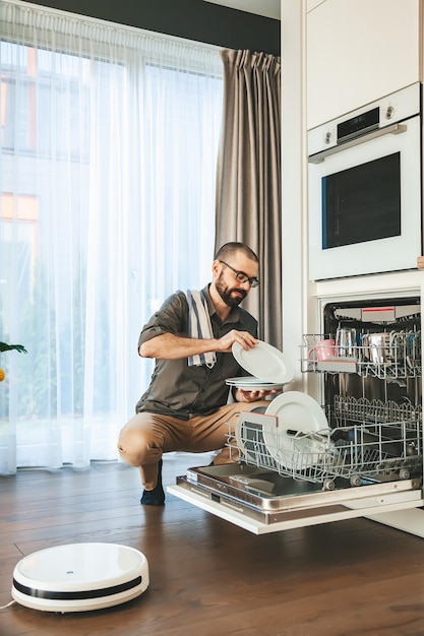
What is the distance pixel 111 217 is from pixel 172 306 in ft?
3.47

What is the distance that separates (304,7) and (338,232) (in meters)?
1.02

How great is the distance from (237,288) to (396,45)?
1218 millimetres

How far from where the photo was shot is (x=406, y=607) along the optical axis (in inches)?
75.3

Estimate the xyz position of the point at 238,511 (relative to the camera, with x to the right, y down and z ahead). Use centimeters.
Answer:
(8, 61, 222)

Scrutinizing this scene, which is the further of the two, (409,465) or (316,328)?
(316,328)

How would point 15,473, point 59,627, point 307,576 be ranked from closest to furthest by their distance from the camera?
1. point 59,627
2. point 307,576
3. point 15,473

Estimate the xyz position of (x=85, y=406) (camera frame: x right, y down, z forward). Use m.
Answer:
(-0.71, 0.50, 3.95)

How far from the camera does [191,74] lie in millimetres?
4320

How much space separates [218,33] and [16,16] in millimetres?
1201

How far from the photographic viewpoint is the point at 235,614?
1884mm

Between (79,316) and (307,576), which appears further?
(79,316)

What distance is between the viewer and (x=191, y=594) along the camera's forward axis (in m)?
2.01

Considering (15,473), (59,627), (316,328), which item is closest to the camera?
(59,627)

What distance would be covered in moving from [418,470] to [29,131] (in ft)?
8.90

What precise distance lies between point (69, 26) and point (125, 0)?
1.19 feet

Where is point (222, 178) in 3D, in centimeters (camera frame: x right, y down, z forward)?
(6, -86, 433)

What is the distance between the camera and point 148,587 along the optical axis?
207 cm

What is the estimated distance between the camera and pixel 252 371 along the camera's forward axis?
9.57 ft

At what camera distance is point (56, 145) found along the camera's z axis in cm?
392

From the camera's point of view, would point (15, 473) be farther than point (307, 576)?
Yes

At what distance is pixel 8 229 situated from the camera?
3807 mm

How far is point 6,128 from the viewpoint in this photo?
3.79 meters
